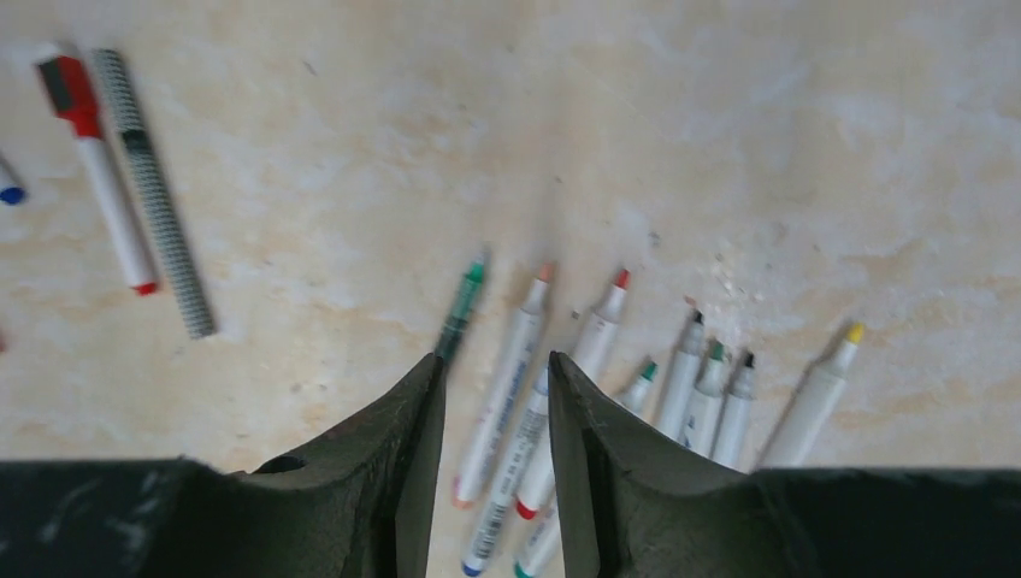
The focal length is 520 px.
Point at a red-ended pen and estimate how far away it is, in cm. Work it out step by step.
Position in the image: (62, 69)
Endpoints: (50, 44), (153, 291)
Size in pixels = sqrt((153 - 50)^2 + (291 - 44)^2) = 268 px
Physical size: about 11.8 cm
Depth = focal length * physical size / size in pixels = 520 * 11.8 / 268 = 22.9 cm
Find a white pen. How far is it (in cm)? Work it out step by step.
Position in the image: (526, 324)
Endpoints: (461, 507), (549, 262)
Size in pixels = sqrt((549 - 461)^2 + (507 - 262)^2) = 260 px
Physical size: about 11.6 cm
Depth = focal length * physical size / size in pixels = 520 * 11.6 / 260 = 23.2 cm
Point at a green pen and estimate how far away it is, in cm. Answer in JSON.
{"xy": [455, 325], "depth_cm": 21.9}
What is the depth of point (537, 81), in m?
0.203
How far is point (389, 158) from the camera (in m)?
0.215
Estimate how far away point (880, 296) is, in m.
0.196
